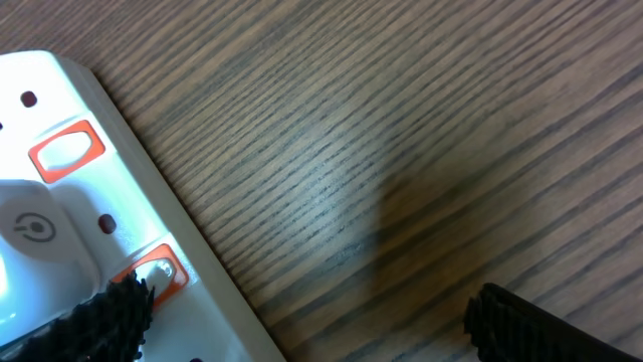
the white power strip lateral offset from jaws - Left by 86 mm.
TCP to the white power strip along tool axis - 34 mm.
